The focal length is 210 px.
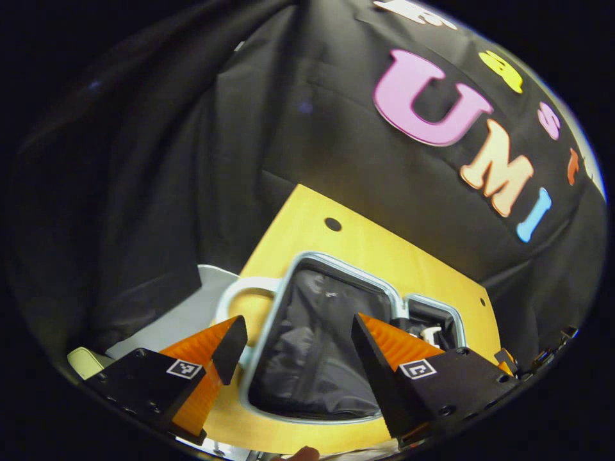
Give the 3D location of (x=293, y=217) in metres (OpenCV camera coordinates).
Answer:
(-0.032, -0.035, 0.483)

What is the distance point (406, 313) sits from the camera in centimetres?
32.3

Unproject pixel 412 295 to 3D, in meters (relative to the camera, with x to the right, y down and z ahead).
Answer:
(0.222, 0.153, 0.372)

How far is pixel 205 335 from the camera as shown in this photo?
9.1 cm

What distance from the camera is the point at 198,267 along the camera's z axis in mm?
1007

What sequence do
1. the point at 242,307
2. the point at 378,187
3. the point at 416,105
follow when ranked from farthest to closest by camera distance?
the point at 378,187 → the point at 416,105 → the point at 242,307

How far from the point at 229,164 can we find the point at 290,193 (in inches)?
8.83

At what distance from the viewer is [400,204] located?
1.853 feet

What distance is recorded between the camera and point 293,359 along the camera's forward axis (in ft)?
0.732

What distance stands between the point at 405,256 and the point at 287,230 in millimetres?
379

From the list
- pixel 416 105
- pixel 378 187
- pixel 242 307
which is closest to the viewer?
pixel 242 307

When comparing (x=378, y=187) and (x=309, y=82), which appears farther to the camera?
(x=378, y=187)

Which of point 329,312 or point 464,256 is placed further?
point 464,256

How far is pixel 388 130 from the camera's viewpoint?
428 millimetres

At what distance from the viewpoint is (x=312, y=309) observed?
29.1cm

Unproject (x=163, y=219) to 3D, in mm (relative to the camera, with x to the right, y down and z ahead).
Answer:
(-513, -49, 601)

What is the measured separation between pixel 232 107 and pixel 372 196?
494mm

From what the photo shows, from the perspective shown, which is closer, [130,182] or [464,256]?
[130,182]

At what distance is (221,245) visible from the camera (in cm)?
87.4

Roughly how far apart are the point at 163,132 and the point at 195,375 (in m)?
0.653

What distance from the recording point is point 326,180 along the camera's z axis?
1.870 feet

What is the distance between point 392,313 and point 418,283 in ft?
0.770

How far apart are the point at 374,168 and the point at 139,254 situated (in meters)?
0.849
